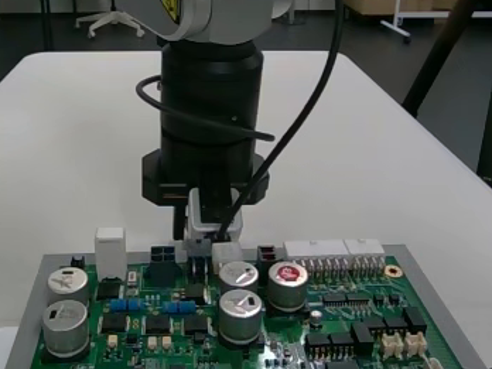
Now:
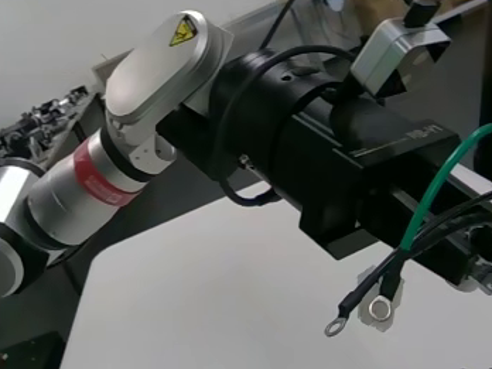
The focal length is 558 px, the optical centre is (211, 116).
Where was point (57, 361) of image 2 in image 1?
out of view
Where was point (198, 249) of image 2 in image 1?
[130, 77]
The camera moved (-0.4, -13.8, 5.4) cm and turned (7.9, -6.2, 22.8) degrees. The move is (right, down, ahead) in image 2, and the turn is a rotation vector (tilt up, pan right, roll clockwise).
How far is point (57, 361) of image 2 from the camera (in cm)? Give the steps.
In image 1: out of view, so can't triangulate
Depth ≈ 210.9 cm
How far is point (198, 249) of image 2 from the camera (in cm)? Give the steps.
In image 1: (130, 77)
Lens distortion: small
Without the rotation = (130, 77) rotated by (-7.9, 6.2, -22.8) degrees = (196, 175)
Shift in y = 175 − 249 = -74 px
Pixels from centre = 175 − 116 = 59 px
Depth = (focal length × move down − pixels from centre × move ahead) ÷ shift = (558 × (-13.8) − 59 × 5.4) ÷ (-74) = (-7700.4 − 318.6) ÷ (-74) = -8019 ÷ (-74) = 108.4 cm
